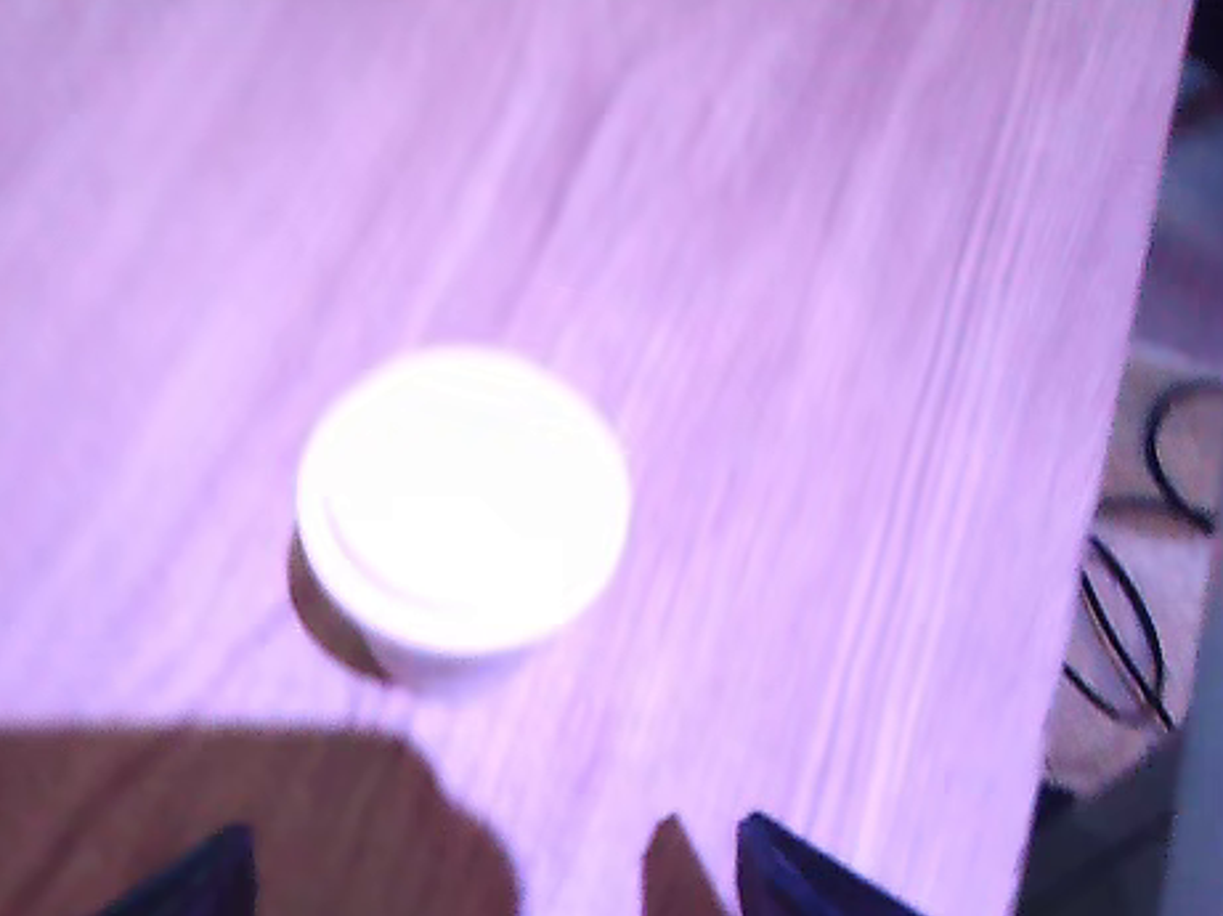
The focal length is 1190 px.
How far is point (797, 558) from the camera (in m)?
0.17
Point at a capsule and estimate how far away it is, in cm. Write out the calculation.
Location: (462, 511)
Opposite edges: (329, 603), (592, 406)
Size in the image = √((592 − 329)² + (603 − 406)²) = 329 px
True size ≈ 3.8 cm
Distance = focal length × true size / size in the image = 1190 × 3.8 / 329 = 13.7 cm
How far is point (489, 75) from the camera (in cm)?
21.2
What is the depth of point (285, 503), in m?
0.18
